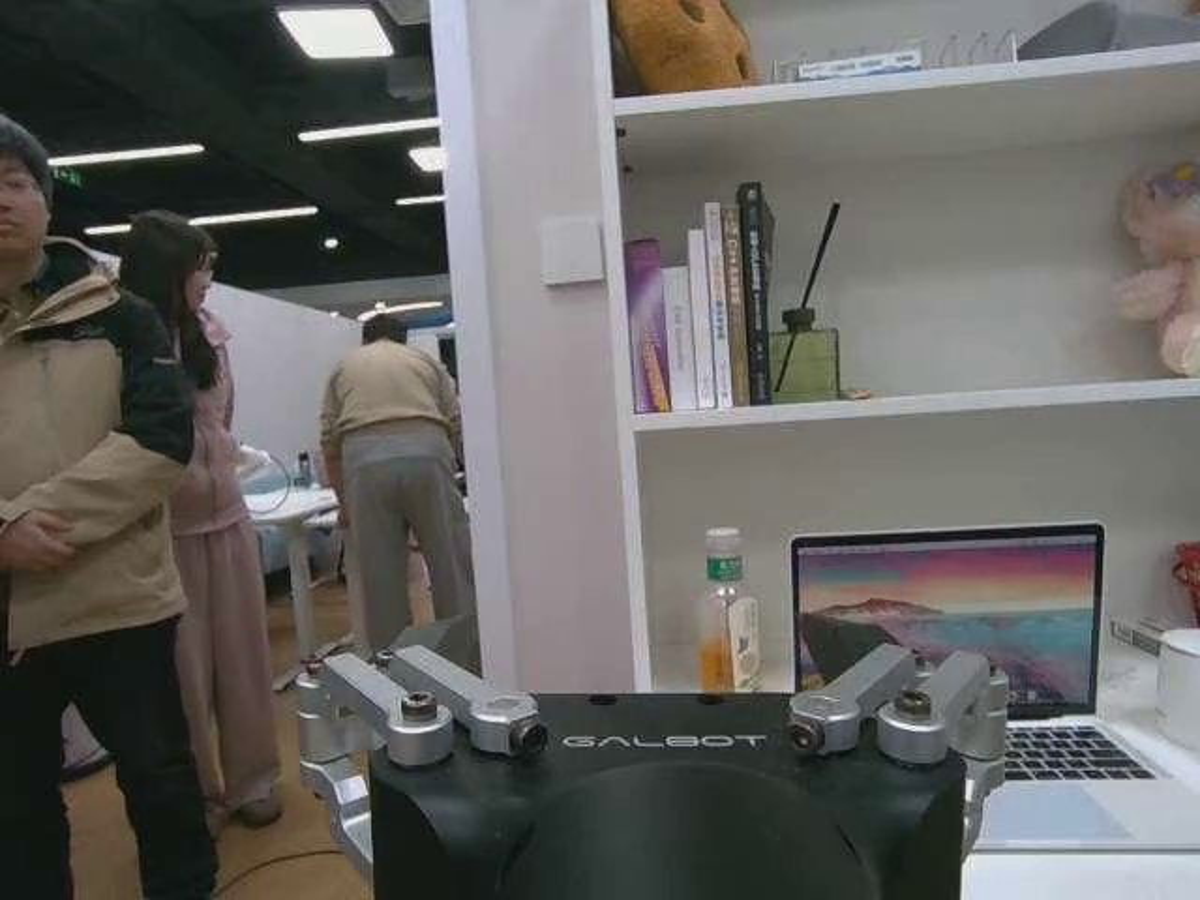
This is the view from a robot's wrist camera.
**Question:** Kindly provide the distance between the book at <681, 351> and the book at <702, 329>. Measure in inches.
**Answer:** 1.4 inches

